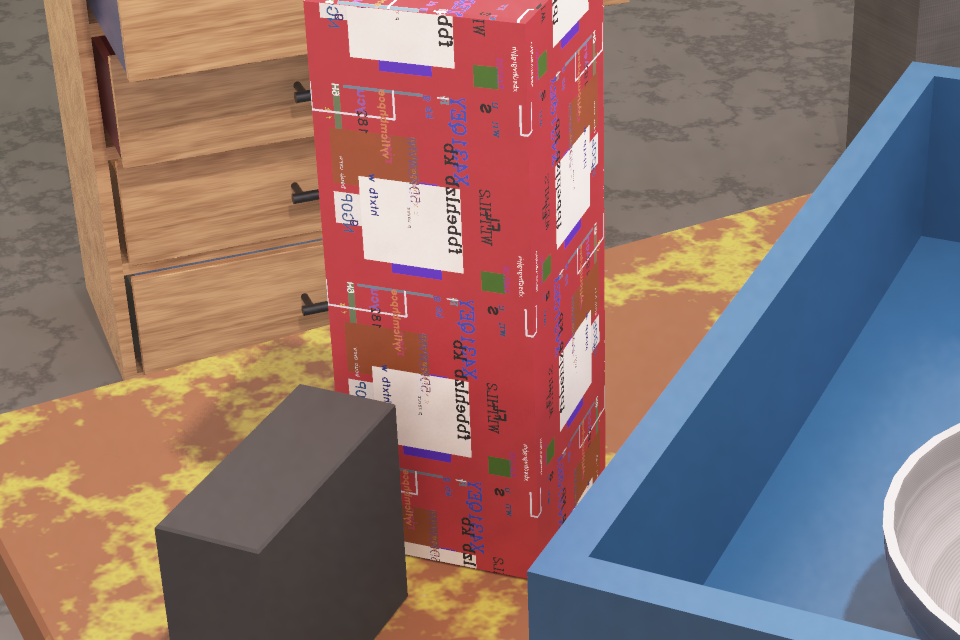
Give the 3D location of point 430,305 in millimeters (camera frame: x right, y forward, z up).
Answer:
(-15, 605, 4)

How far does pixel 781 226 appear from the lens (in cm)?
85.7

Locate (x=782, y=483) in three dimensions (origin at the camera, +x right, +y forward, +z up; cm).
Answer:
(10.3, 68.0, -5.6)

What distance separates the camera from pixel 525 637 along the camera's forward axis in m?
0.617

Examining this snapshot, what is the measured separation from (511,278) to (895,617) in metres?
0.160

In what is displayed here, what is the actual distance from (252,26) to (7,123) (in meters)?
1.045

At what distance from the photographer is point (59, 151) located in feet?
8.690

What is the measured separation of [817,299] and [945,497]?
0.106 metres

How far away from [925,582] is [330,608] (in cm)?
17.7

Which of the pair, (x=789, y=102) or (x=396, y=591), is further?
(x=789, y=102)

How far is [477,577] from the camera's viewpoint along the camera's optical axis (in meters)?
0.644

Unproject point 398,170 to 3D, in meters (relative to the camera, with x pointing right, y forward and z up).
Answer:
(-0.024, 0.586, 0.044)

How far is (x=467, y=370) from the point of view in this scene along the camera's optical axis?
61.1cm

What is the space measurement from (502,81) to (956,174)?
1.052ft

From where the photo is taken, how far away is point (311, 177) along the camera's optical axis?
2.057 metres

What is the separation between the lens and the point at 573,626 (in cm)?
52.3

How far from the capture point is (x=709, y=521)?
2.050 ft

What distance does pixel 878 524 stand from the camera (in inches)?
25.88

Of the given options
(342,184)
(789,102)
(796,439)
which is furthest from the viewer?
(789,102)

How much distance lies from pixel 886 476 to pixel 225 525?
0.248 m

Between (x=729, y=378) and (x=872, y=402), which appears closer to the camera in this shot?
(x=729, y=378)

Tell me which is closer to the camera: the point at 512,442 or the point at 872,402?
the point at 512,442

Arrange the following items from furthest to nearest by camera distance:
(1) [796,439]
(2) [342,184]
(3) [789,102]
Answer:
1. (3) [789,102]
2. (1) [796,439]
3. (2) [342,184]
